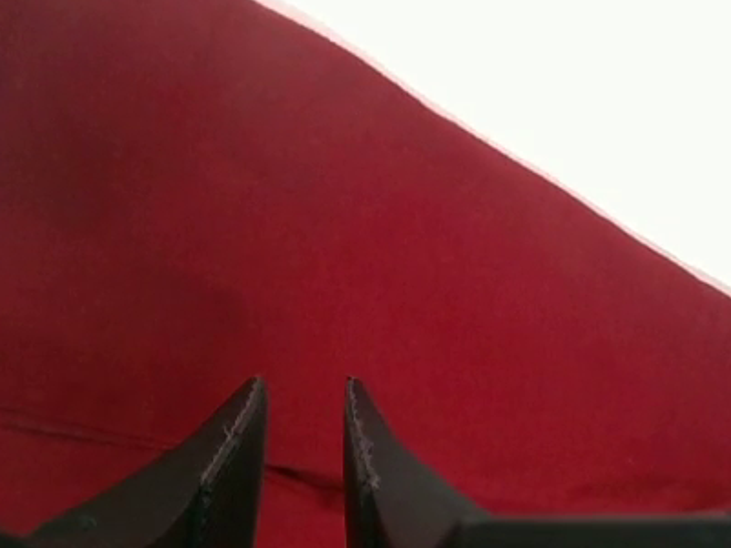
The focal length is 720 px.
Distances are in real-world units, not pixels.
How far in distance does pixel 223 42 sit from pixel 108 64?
0.03 meters

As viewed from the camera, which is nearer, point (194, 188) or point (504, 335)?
point (194, 188)

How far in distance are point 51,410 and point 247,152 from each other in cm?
8.3

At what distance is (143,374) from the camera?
18.6 centimetres

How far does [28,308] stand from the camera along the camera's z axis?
16.6cm

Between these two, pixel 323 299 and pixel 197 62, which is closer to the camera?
pixel 197 62

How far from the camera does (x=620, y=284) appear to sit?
0.937 feet

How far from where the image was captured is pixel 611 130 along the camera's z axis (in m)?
0.27

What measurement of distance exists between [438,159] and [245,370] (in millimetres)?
87

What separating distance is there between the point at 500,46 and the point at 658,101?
8.2 cm

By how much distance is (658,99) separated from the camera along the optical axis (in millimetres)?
274

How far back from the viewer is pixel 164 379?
0.623ft

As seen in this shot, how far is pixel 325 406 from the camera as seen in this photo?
0.22 metres

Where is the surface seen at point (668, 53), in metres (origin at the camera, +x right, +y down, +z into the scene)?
(0.110, -0.080, 0.270)

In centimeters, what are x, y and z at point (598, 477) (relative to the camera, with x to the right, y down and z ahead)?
(10.2, 8.9, 31.3)

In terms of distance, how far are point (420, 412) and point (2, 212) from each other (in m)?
0.15

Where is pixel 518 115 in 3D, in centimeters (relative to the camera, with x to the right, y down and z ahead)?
(5.0, -5.2, 23.9)

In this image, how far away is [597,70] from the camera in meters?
0.25

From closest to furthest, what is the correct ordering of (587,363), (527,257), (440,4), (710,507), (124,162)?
(124,162)
(440,4)
(527,257)
(587,363)
(710,507)

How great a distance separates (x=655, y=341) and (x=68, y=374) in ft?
0.77

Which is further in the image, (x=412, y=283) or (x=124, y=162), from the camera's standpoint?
(x=412, y=283)

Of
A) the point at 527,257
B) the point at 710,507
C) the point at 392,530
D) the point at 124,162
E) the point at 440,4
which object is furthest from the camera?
the point at 710,507

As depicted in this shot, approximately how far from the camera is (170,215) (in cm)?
18.1
